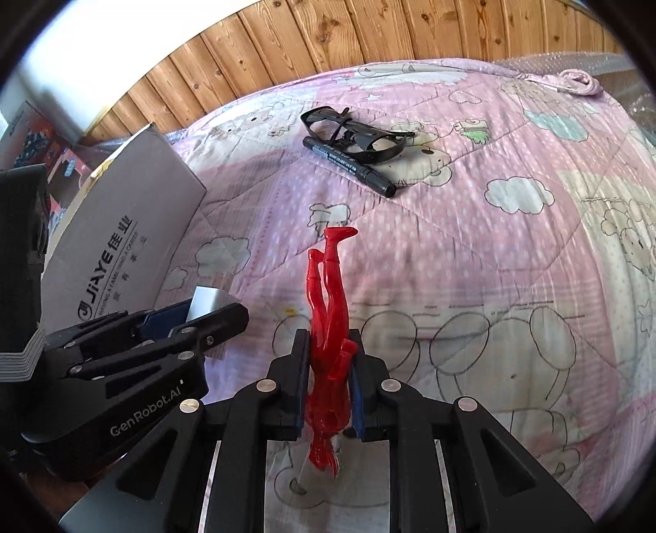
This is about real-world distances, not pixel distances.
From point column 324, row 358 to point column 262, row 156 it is 0.265 metres.
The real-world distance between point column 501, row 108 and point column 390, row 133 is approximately 0.187 metres.
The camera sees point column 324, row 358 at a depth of 0.103 metres.
